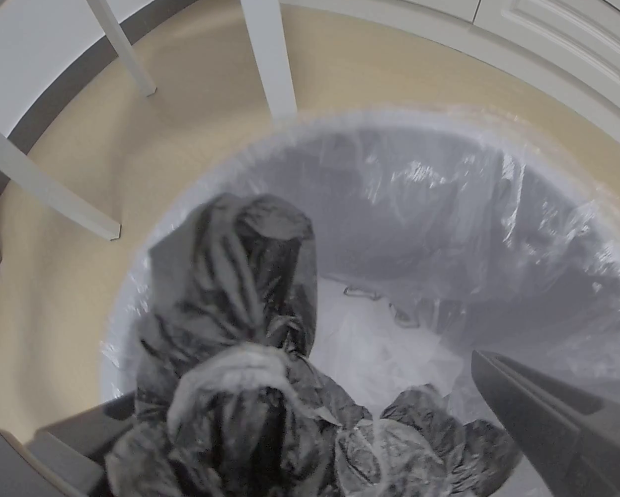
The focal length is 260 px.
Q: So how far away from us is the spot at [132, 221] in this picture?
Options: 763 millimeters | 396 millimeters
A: 396 millimeters
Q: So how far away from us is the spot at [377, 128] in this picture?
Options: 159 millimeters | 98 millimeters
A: 98 millimeters
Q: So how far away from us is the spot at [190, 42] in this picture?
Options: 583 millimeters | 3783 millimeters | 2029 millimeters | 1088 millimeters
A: 583 millimeters
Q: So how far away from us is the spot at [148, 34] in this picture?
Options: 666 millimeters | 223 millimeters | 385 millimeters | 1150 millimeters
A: 666 millimeters
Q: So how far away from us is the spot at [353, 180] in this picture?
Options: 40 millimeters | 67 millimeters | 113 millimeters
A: 113 millimeters
